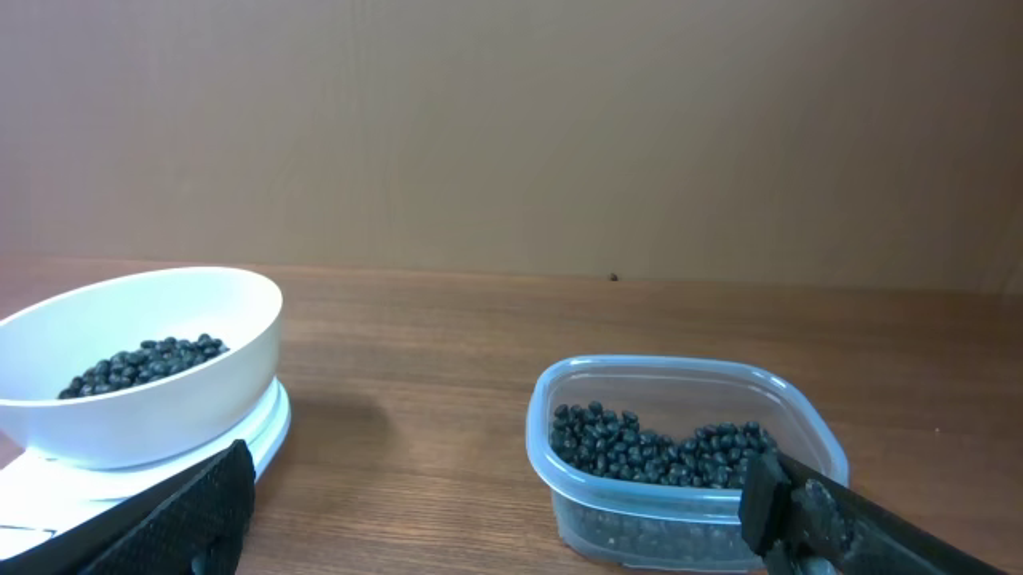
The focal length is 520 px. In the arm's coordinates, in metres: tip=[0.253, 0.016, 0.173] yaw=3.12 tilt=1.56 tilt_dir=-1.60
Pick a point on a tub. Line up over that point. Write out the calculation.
Tub: pixel (684, 460)
Where the gripper would land: below the picture
Offset right in the picture ~ 0.108 m
Offset up in the picture ~ 0.167 m
Picture right, in the arm's axes = (cos(yaw), sin(yaw)) = (cos(3.12), sin(3.12)) = (-1.000, 0.022)
Picture up, in the arm's axes = (-sin(yaw), cos(yaw)) = (-0.022, -1.000)
Move = offset right * picture right + offset up * picture up = 0.108 * (-1.000, 0.022) + 0.167 * (-0.022, -1.000) = (-0.112, -0.165) m
Target = tip + move = (0.253, 0.016) + (-0.112, -0.165) = (0.141, -0.149) m
Length of the move = sqrt((-0.112)**2 + (-0.165)**2) = 0.199 m
Lined up already (within 0.02 m)? 0.199 >= 0.02, so no
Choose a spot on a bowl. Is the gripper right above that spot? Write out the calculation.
Bowl: pixel (143, 366)
Where the gripper would land: below the picture
Offset right in the picture ~ -0.245 m
Offset up in the picture ~ 0.218 m
Picture right, in the arm's axes = (cos(yaw), sin(yaw)) = (cos(3.12), sin(3.12)) = (-1.000, 0.022)
Picture up, in the arm's axes = (-sin(yaw), cos(yaw)) = (-0.022, -1.000)
Move = offset right * picture right + offset up * picture up = -0.245 * (-1.000, 0.022) + 0.218 * (-0.022, -1.000) = (0.240, -0.223) m
Target = tip + move = (0.253, 0.016) + (0.240, -0.223) = (0.493, -0.207) m
Length of the move = sqrt(0.240**2 + (-0.223)**2) = 0.328 m
Lined up (within 0.02 m)? 0.328 >= 0.02, so no
